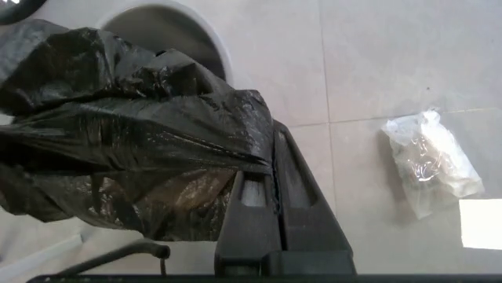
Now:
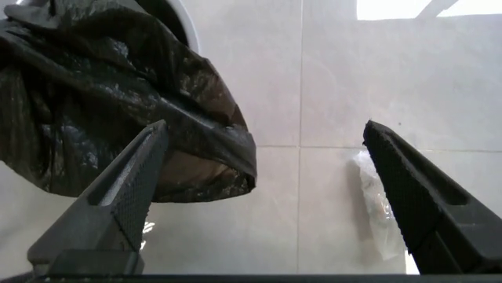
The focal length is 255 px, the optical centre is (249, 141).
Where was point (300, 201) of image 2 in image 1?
[335, 172]
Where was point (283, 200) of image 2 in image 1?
[319, 173]
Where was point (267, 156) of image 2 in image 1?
[300, 135]
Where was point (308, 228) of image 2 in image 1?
[345, 195]
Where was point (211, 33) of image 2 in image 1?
[233, 27]
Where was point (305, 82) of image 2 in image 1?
[328, 61]
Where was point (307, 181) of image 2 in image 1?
[339, 154]
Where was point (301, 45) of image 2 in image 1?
[320, 25]
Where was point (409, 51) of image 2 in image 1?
[432, 12]
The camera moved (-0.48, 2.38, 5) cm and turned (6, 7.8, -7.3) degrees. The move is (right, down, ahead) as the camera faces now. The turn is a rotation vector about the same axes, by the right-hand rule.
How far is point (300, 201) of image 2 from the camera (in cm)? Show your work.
Match in image 1: (335, 172)
Lens distortion: small
With the camera's turn undone = (335, 172) rotated by (-6, -7.8, 7.3) degrees = (293, 206)
Parallax in x = 293 - 300 = -7 px, too small to triangulate
Depth ≈ 47.1 cm
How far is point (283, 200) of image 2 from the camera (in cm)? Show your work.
Match in image 1: (319, 173)
Lens distortion: small
With the camera's turn undone = (319, 173) rotated by (-6, -7.8, 7.3) degrees = (278, 206)
Parallax in y = 206 - 200 = 6 px, too small to triangulate
Depth ≈ 47.6 cm
